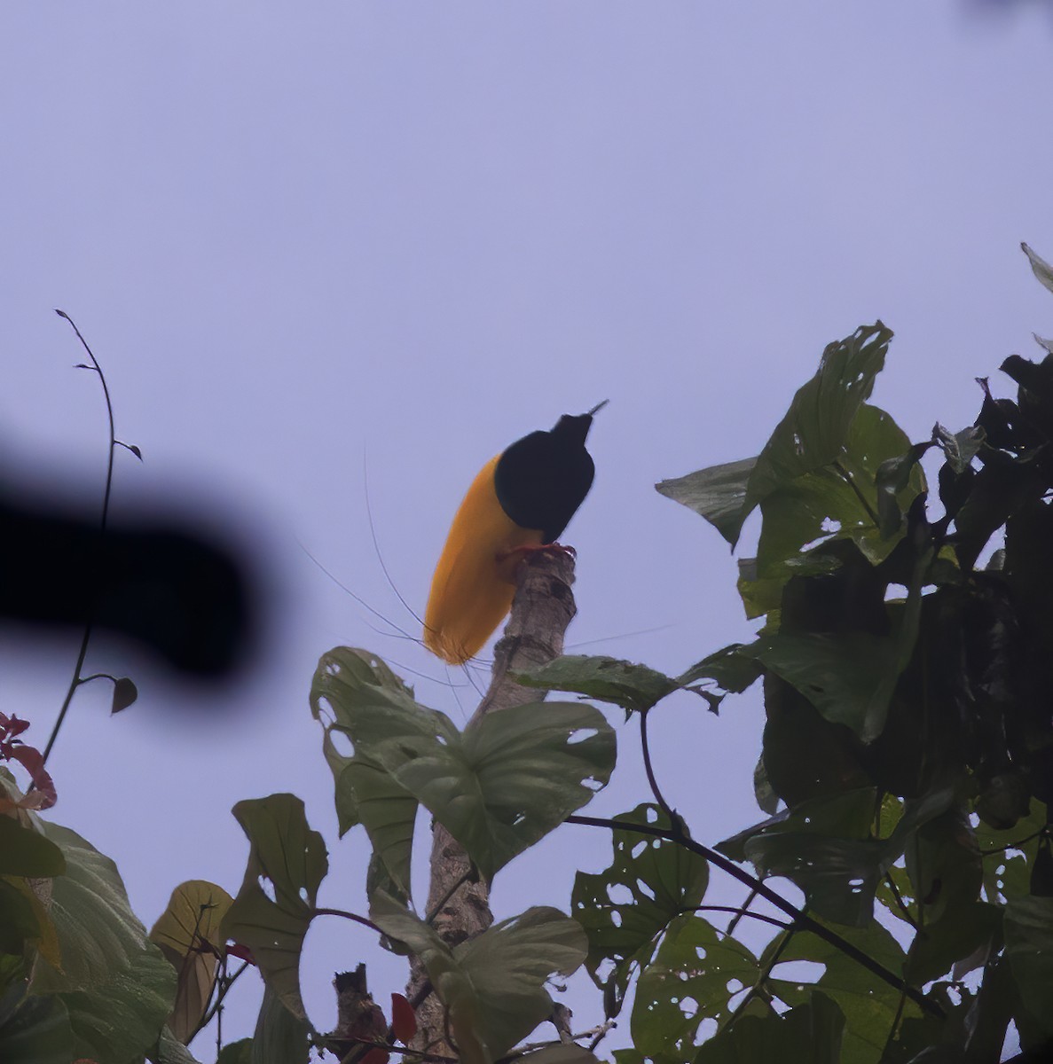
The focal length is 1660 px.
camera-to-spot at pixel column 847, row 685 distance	1.27 m
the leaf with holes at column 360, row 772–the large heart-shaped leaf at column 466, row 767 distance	0.10 m
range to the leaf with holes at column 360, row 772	1.34 m
